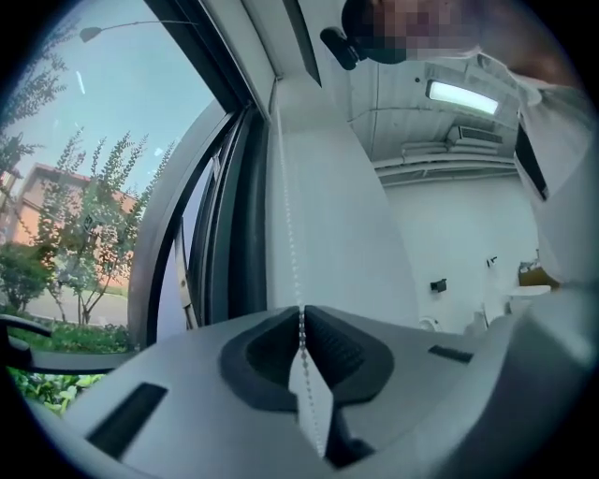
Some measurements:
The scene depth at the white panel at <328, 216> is 23 centimetres.
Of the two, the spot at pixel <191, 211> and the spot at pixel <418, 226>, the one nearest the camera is the spot at pixel <191, 211>.
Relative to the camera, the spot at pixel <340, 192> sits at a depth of 24 centimetres.
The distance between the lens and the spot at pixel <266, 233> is 26 centimetres.
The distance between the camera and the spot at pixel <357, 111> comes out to 114 centimetres.
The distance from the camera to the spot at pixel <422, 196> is 170 centimetres.
